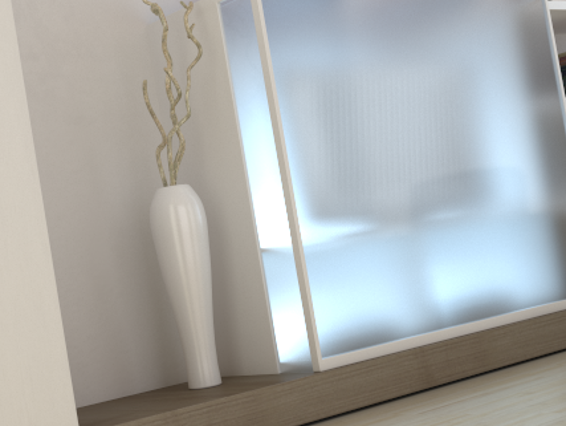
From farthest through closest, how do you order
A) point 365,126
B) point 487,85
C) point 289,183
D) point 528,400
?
1. point 487,85
2. point 365,126
3. point 289,183
4. point 528,400

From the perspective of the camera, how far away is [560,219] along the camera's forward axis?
5025 millimetres

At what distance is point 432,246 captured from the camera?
4.49m

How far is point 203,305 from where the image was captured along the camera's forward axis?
13.6 feet

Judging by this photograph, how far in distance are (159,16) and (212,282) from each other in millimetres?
1009

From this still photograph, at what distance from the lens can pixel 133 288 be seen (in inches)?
173

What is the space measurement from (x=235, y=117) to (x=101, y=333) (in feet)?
3.05

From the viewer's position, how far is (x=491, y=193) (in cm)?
476

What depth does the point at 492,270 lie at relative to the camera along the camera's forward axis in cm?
470

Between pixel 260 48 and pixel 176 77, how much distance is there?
508 millimetres

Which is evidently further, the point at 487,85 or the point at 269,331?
the point at 487,85

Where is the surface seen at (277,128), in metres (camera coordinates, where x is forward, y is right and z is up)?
(4.08, -0.02, 0.29)

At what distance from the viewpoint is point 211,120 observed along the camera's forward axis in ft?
14.3

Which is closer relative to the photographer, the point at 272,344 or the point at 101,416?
the point at 101,416

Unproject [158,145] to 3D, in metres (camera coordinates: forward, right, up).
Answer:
(4.57, -0.49, 0.26)

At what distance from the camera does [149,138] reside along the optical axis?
4547 mm

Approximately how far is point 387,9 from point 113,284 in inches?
58.1

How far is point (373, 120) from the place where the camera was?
14.4ft

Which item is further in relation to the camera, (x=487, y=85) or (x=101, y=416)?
(x=487, y=85)

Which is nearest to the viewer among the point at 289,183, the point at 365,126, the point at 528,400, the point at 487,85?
the point at 528,400

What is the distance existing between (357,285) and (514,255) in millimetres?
901

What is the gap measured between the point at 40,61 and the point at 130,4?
490 mm

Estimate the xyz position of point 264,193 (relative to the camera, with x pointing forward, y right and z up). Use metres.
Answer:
(4.18, -0.07, 0.07)
